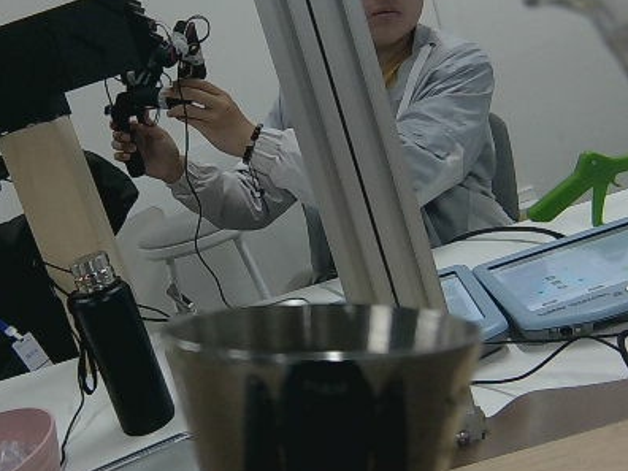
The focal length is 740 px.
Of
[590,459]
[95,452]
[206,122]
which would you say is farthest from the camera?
[206,122]

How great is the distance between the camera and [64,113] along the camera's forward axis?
1.11 metres

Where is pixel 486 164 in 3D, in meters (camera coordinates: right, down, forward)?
(0.310, -0.130, 1.360)

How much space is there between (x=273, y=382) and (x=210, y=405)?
26 millimetres

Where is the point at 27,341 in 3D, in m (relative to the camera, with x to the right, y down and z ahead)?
(-0.556, 0.208, 1.409)

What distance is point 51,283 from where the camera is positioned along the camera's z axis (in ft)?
3.64

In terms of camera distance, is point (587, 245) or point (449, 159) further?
point (449, 159)

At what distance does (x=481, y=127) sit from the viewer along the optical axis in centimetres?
125.9

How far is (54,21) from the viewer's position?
1.01 meters

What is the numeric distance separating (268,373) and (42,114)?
982mm

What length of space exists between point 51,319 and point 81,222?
44.5 cm

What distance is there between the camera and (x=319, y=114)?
18.07 inches

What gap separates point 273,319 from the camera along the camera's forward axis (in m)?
0.31

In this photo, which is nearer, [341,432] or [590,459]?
[341,432]

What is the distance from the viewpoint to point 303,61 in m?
0.45

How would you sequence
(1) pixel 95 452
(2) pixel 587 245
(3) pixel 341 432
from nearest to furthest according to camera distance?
(3) pixel 341 432 < (1) pixel 95 452 < (2) pixel 587 245

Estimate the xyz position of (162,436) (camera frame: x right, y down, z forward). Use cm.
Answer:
(-18.0, 23.9, 87.9)

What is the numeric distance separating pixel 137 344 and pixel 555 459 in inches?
21.92

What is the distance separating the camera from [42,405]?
108.2 cm

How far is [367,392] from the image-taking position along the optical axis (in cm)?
18.6

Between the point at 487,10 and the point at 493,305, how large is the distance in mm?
1698

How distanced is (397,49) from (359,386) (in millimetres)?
1192
